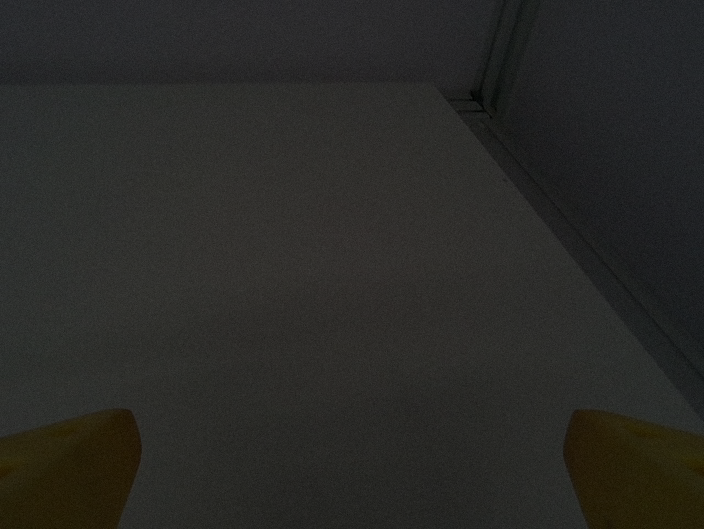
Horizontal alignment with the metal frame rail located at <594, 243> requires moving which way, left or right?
Right, judging by the image.

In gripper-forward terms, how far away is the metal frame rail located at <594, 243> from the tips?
24.3 cm forward.

